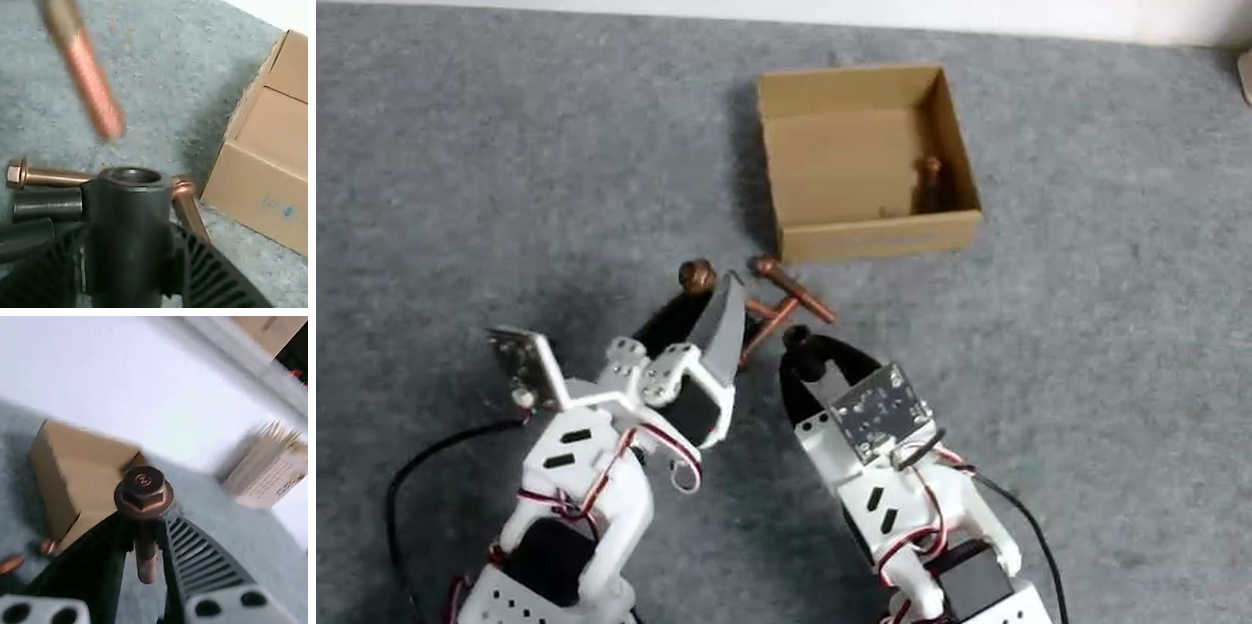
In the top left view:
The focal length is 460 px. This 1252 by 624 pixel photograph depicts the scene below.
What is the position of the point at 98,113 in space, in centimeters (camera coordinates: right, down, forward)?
(-1.4, -1.0, 11.5)

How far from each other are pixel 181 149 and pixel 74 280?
0.201 m

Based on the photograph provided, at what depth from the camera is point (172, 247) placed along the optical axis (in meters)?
0.113

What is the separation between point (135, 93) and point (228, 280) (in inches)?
9.55

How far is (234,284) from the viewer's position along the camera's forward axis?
0.098 metres

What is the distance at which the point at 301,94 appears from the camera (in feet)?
1.189

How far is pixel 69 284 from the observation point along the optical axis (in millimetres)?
99

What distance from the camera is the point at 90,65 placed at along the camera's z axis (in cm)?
11.1

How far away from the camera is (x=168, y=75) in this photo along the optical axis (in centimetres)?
35.7

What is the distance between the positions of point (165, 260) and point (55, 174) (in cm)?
14.7

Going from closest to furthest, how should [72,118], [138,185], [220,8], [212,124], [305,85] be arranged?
[138,185], [72,118], [212,124], [305,85], [220,8]

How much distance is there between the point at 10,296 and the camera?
0.297 ft

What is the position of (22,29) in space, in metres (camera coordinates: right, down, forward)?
(-0.102, -0.097, 0.357)

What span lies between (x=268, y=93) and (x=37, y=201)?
21.6cm

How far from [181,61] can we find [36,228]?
0.680ft

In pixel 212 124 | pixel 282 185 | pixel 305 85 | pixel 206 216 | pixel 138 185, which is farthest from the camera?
pixel 305 85

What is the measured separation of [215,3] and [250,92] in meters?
0.219

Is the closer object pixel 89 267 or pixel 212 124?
pixel 89 267

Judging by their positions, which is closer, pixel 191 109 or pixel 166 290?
pixel 166 290

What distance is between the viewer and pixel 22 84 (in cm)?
31.0

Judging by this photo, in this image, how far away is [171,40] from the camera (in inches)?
15.53

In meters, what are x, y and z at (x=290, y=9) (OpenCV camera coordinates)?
(0.134, -0.142, 0.448)

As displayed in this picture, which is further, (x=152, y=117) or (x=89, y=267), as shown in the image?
(x=152, y=117)
